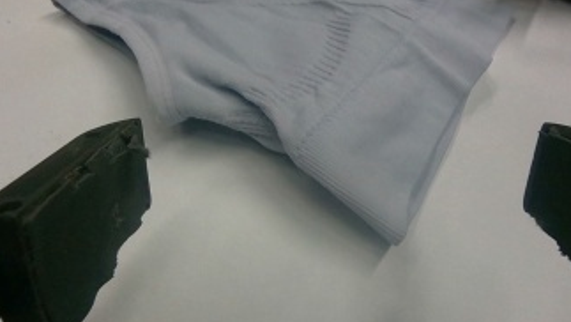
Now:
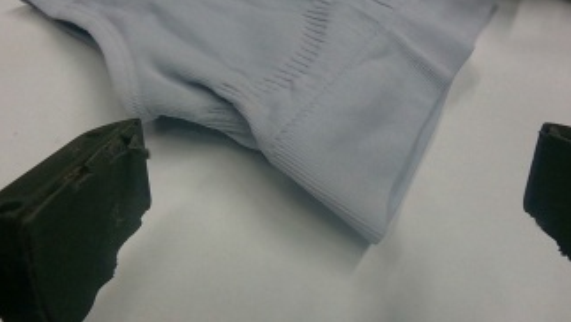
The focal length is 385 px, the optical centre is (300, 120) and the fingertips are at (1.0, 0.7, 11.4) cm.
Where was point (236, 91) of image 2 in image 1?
[262, 95]
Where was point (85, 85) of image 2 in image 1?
[118, 87]
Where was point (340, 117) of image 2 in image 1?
[362, 123]
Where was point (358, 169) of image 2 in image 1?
[379, 173]
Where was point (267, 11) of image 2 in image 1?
[291, 20]
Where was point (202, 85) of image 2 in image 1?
[230, 89]
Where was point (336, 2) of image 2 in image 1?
[358, 13]
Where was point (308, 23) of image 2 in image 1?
[330, 33]
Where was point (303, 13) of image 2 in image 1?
[325, 23]
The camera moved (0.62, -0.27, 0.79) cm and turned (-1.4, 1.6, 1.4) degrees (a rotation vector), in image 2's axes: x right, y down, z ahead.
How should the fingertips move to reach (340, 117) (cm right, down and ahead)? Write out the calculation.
Match in image 1: (362, 123)
Lens distortion: small
Corrected for the turn = (362, 123) rotated by (1.4, -1.6, -1.4) degrees = (351, 112)
Disparity in x = 351 - 340 = 11 px
Pixels from centre = 351 - 300 = 51 px
Depth = (focal length · move right - pixels from centre · move ahead) / disparity = (385 · 0.62 - 51 · 0.79) / 11 = (238.7 - 40.29) / 11 = 198.41 / 11 = 18.0 cm
Right of the camera = (x - centre x) · depth / focal length = (340 - 300) · 18.0 / 385 = 1.9 cm
Down from the camera = (y - centre y) · depth / focal length = (117 - 120) · 18.0 / 385 = -0.1 cm
From the fingertips = (right, down, depth) - fingertips = (1.9, -0.1, 18.0) - (1.0, 0.7, 11.4) = (0.9, -0.8, 6.6) cm
Is that point where the fingertips would close? no
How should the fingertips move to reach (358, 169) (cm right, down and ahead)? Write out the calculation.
Match in image 1: (379, 173)
Lens distortion: small
Corrected for the turn = (379, 173) rotated by (1.4, -1.6, -1.4) degrees = (369, 161)
Disparity in x = 369 - 358 = 11 px
Pixels from centre = 369 - 300 = 69 px
Depth = (focal length · move right - pixels from centre · move ahead) / disparity = (385 · 0.62 - 69 · 0.79) / 11 = (238.7 - 54.51) / 11 = 184.19 / 11 = 16.7 cm
Right of the camera = (x - centre x) · depth / focal length = (358 - 300) · 16.7 / 385 = 2.5 cm
Down from the camera = (y - centre y) · depth / focal length = (169 - 120) · 16.7 / 385 = 2.1 cm
From the fingertips = (right, down, depth) - fingertips = (2.5, 2.1, 16.7) - (1.0, 0.7, 11.4) = (1.5, 1.4, 5.3) cm
Is that point where the fingertips would close? no
